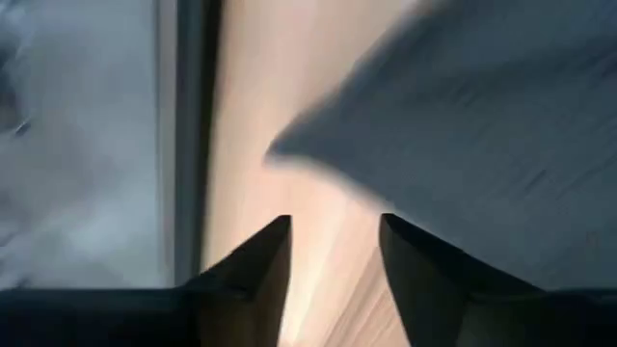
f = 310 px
Question: So how far away from us is the spot at pixel (389, 165) in this picture?
Answer: Approx. 0.174 meters

Question: So how far away from us is the spot at pixel (268, 221) in this picture?
Answer: Approx. 0.241 meters

Question: So how far away from us is the spot at pixel (576, 143) in this picture?
Answer: Approx. 0.131 meters

Question: So how far away from us is the spot at pixel (469, 264) in this picture?
Answer: Approx. 0.069 meters

Question: So how far away from us is the spot at pixel (507, 42) in this picture?
Answer: Approx. 0.130 meters

Question: So how far away from us is the spot at pixel (200, 206) in this picture?
Answer: Approx. 0.267 meters

Question: So how far away from us is the spot at pixel (294, 325) in this picture?
Answer: Approx. 0.275 meters

Question: Taking depth into account, what's the distance between the spot at pixel (200, 206) and the spot at pixel (576, 143)?
Answer: Approx. 0.251 meters

